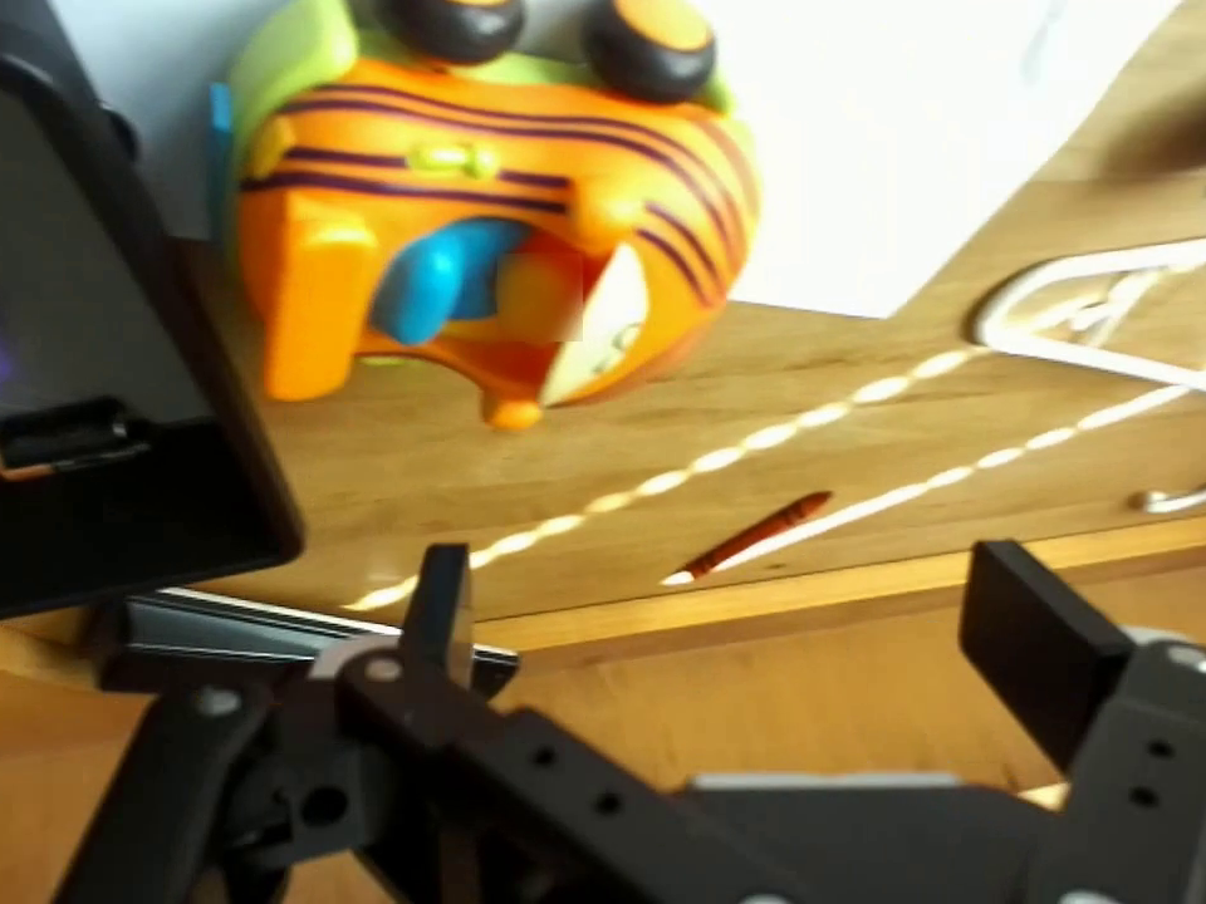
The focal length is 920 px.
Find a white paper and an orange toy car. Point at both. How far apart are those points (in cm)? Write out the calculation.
White paper: at (916, 98), depth ≈ 24.0 cm
Orange toy car: at (491, 215), depth ≈ 17.9 cm
Offset across the image ≈ 11.6 cm
Depth offset = 24.0 - 17.9 = 6.1 cm
Straight-line distance = √(offset across the image² + depth offset²) = √(11.6² + 6.1²) = 13.1 cm
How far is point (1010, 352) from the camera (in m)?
0.350
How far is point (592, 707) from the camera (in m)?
0.490
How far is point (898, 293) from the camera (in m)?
0.313
